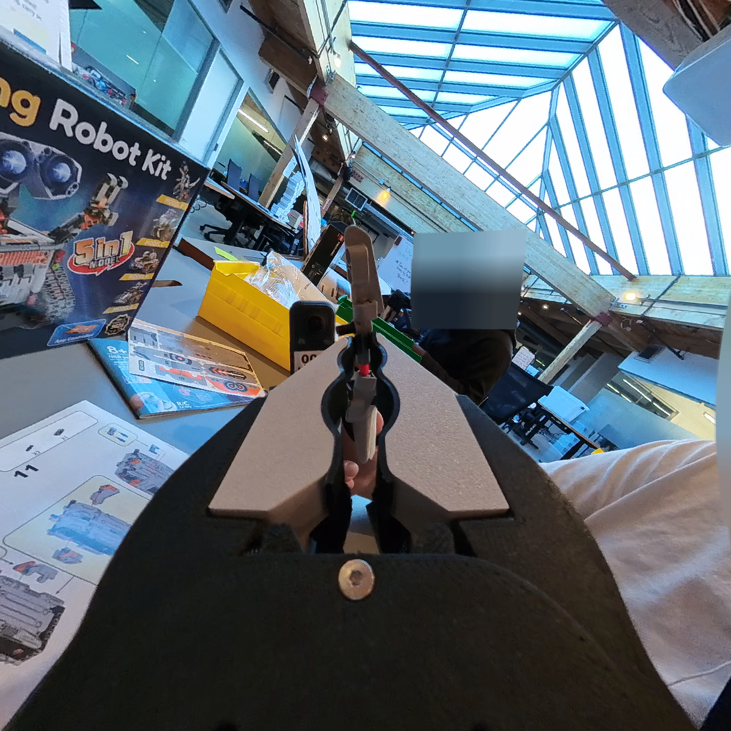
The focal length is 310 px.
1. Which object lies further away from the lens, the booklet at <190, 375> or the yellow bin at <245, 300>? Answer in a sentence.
Of the booklet at <190, 375> and the yellow bin at <245, 300>, the more remote from the camera is the yellow bin.
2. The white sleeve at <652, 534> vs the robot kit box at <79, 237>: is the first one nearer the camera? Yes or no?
No
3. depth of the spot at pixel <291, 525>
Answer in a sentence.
The scene depth at the spot at pixel <291, 525> is 6.7 cm.
